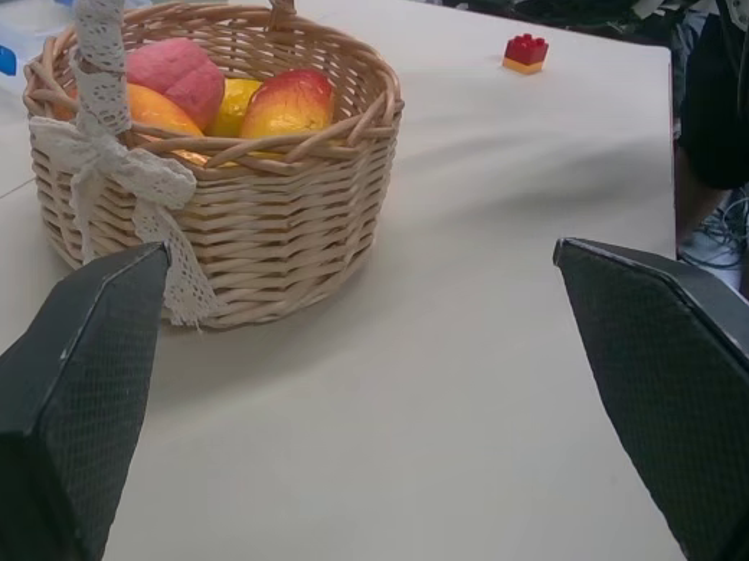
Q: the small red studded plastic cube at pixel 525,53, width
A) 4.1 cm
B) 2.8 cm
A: A)
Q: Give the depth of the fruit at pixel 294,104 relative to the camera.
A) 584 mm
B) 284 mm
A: B)
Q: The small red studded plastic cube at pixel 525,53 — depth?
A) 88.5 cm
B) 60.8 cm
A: B)
